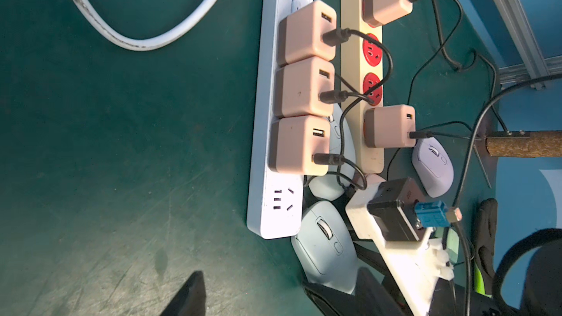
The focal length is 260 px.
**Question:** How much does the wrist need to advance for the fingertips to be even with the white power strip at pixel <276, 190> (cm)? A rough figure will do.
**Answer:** 11 centimetres.

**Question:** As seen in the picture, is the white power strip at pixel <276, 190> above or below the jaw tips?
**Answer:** Above.

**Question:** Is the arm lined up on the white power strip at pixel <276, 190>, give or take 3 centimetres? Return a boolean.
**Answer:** False

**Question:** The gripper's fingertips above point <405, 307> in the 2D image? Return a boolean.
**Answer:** True.

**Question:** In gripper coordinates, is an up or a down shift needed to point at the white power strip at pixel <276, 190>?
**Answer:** Down.

